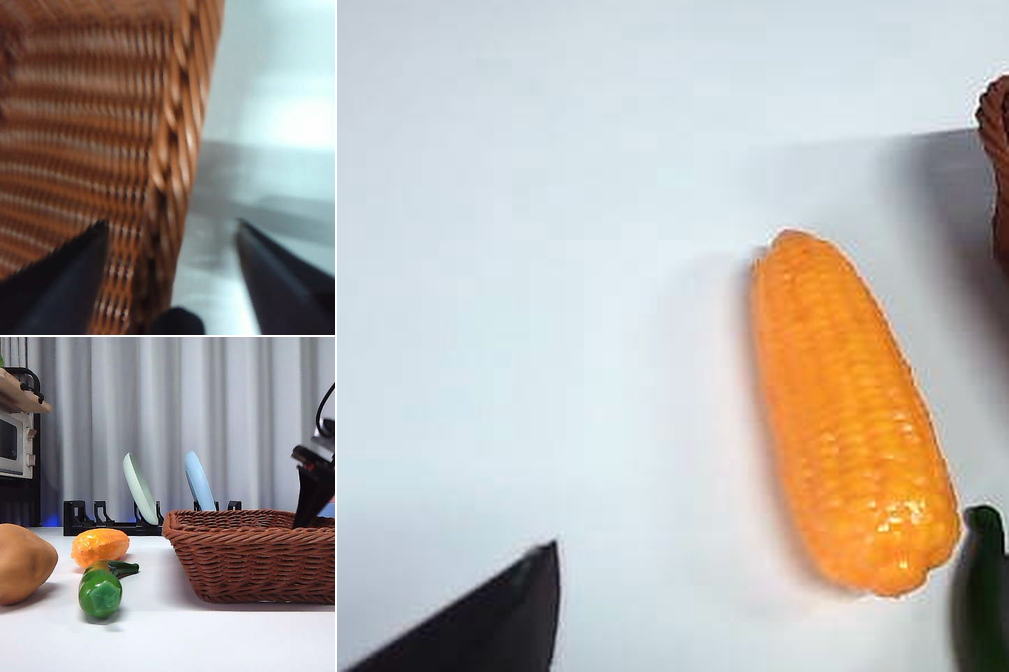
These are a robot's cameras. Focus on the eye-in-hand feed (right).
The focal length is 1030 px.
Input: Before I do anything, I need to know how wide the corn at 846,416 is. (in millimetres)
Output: 53
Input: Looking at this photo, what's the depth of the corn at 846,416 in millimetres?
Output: 318
